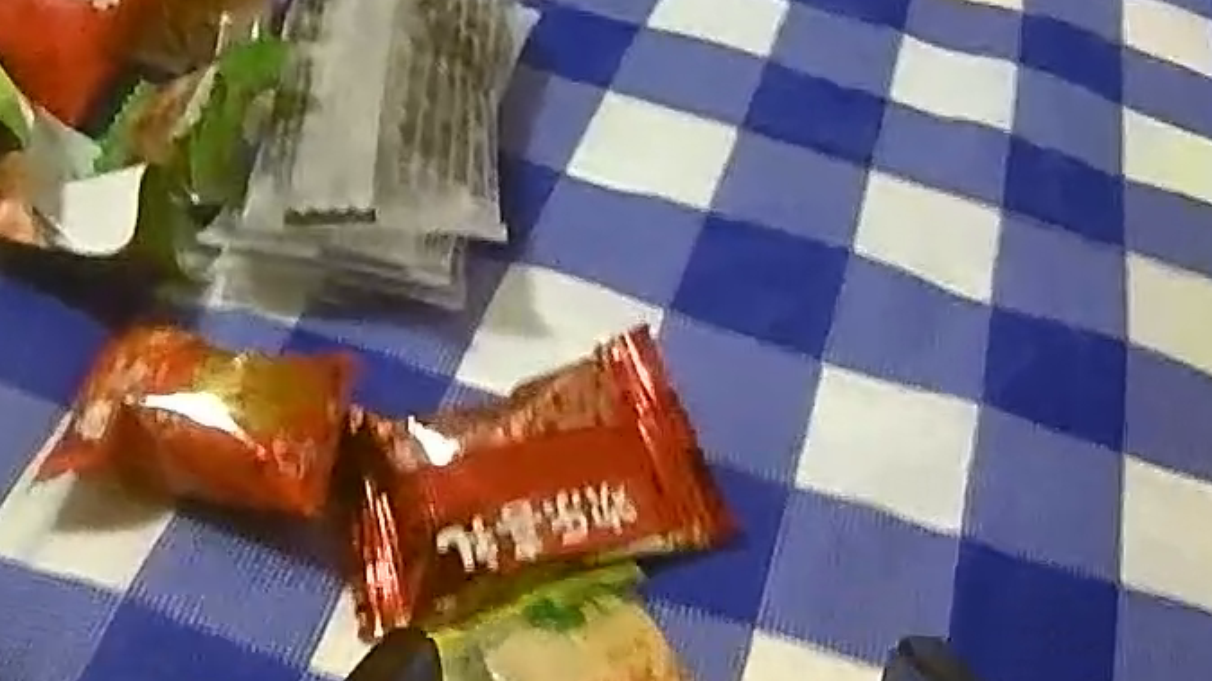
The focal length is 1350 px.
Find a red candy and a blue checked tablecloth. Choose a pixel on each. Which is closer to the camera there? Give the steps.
Red candy: pixel (218, 432), depth ≈ 17.4 cm
Blue checked tablecloth: pixel (1027, 108), depth ≈ 29.6 cm
Compare the depths: 17.4 < 29.6
Closer to the camera: red candy
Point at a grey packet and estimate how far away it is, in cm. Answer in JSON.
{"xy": [389, 126], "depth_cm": 22.0}
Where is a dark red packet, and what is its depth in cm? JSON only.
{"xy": [542, 504], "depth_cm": 18.4}
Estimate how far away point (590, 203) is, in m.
0.248
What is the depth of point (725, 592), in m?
0.193
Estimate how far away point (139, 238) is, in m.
0.200
